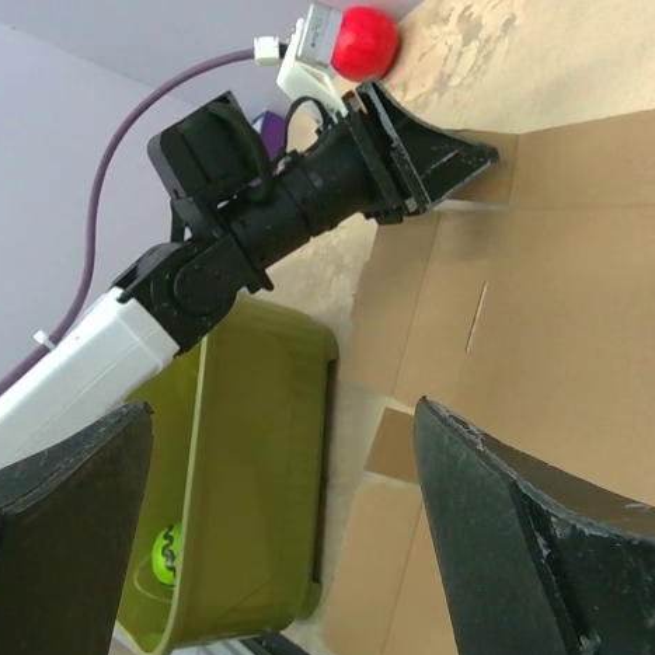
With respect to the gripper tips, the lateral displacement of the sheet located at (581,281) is 205mm to the right.
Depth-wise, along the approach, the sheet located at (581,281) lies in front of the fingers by 194mm.
